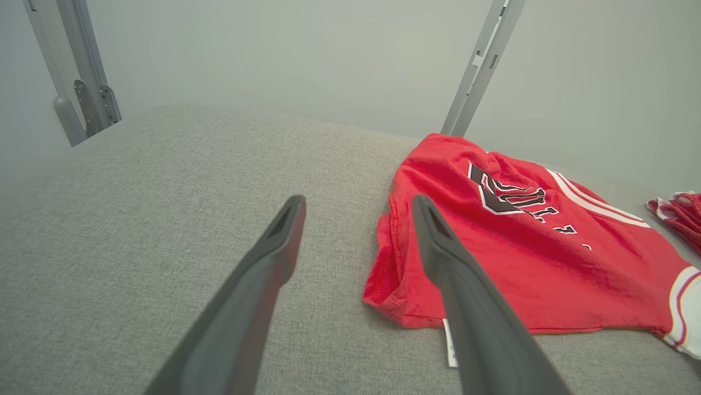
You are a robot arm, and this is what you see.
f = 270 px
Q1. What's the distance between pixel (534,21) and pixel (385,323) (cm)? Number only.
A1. 80

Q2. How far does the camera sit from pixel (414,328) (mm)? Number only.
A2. 196

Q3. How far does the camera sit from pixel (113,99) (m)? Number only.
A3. 0.72

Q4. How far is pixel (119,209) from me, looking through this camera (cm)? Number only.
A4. 23

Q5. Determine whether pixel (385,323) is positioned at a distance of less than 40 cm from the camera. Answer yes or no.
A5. yes

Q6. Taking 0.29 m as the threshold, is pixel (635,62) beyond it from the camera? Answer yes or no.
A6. yes

